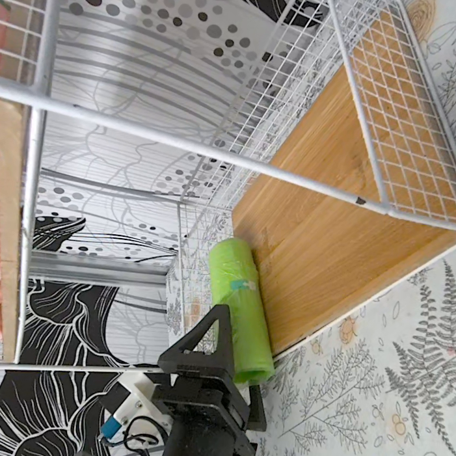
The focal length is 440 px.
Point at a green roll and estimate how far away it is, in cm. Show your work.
Position in the image: (231, 267)
Opposite edges: (226, 239), (252, 384)
Apparent size = √((252 − 226)² + (384 − 239)²) = 147 px
Physical size ≈ 14.5 cm
Distance = focal length × physical size ÷ apparent size = 440 × 14.5 ÷ 147 = 43.4 cm
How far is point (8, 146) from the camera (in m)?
0.16
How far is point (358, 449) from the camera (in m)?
0.34
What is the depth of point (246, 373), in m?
0.43
